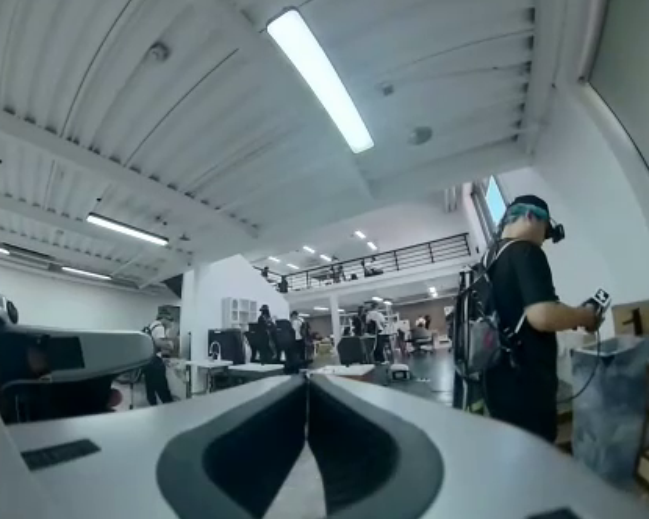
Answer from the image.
Distance of the point at (229, 335) from the lens, in meters?
approx. 3.85 m
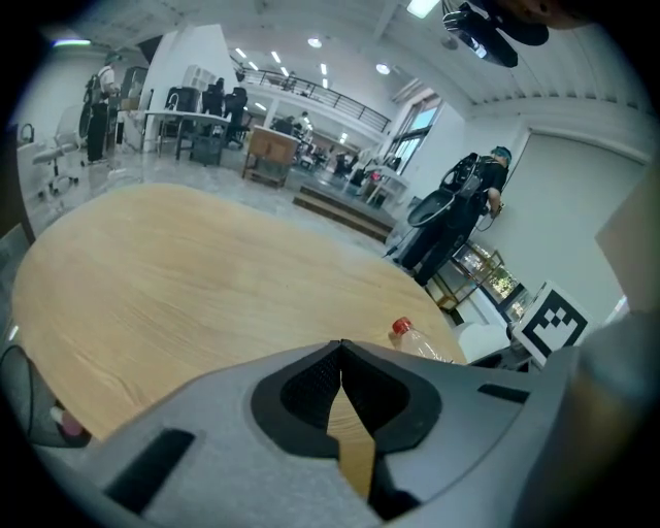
Distance of the point at (416, 340) from the lens, in meters?
approx. 0.22 m
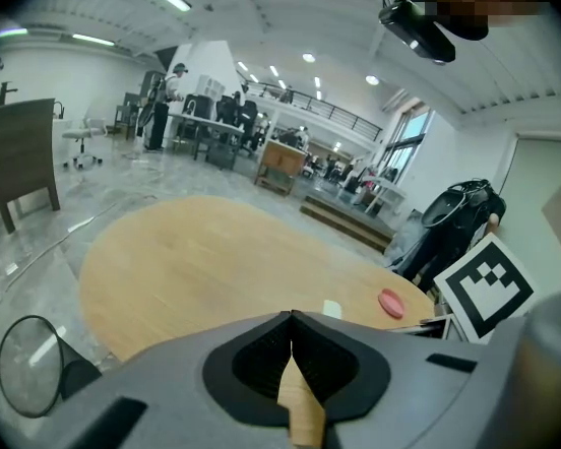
Distance of the point at (195, 248) from the lens, in meters?
approx. 0.26 m
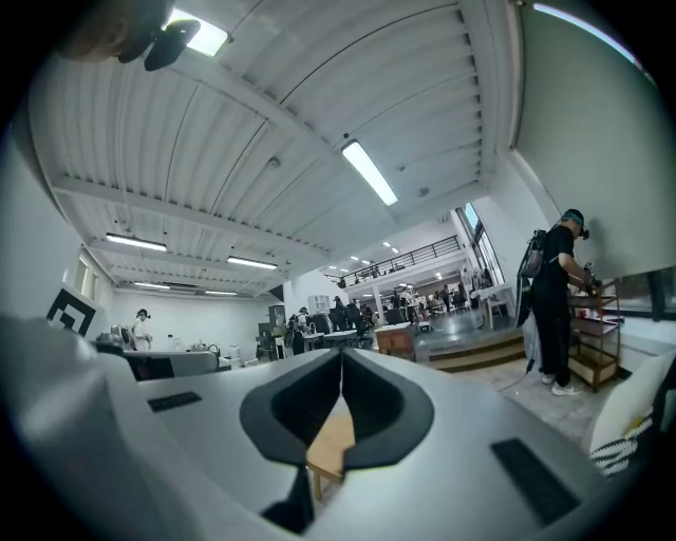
Distance of the point at (470, 201) from the lens, in meters?
approx. 2.37 m
